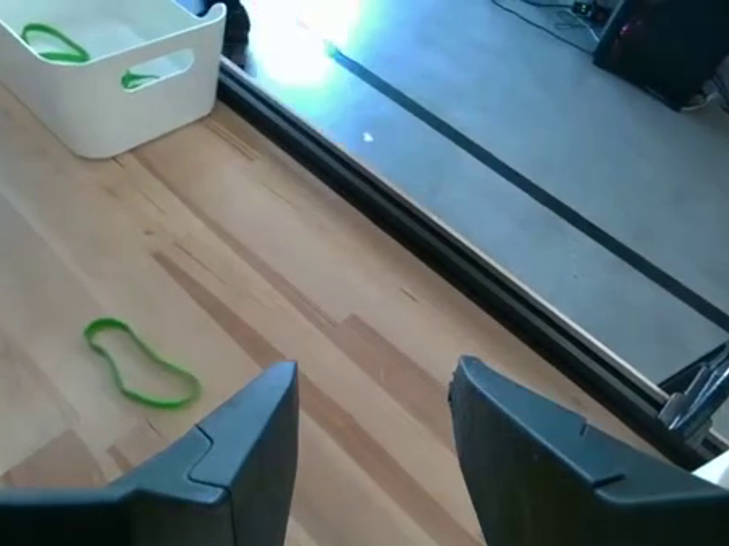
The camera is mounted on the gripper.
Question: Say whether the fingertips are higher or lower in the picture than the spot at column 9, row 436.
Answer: Higher

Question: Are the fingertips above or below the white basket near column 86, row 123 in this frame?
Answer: Below

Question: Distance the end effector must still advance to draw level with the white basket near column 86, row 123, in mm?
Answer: Approx. 269 millimetres

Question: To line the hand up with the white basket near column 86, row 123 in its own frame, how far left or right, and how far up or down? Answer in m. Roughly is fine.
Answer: Left: 0.17 metres; up: 0.04 metres

